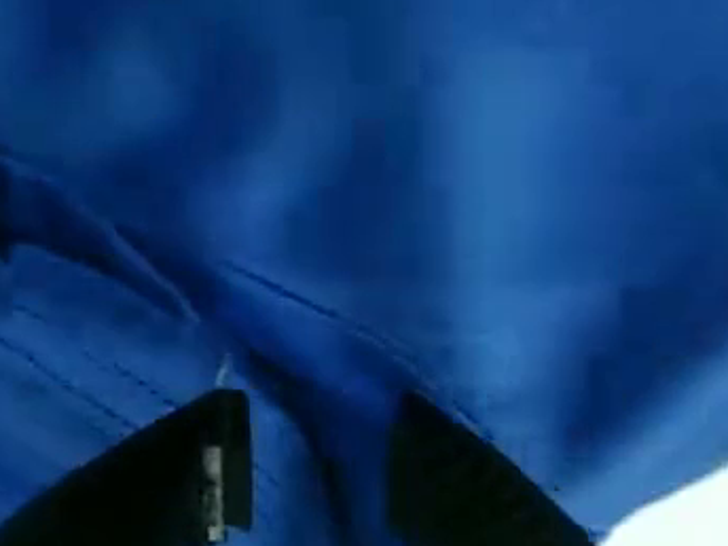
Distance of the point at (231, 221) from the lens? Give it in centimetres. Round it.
13

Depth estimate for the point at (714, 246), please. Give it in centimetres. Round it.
13

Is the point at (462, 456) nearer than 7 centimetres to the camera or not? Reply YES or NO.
NO

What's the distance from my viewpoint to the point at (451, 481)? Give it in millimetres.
115

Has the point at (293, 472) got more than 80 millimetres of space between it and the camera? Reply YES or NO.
YES

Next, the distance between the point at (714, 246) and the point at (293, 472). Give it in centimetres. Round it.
7

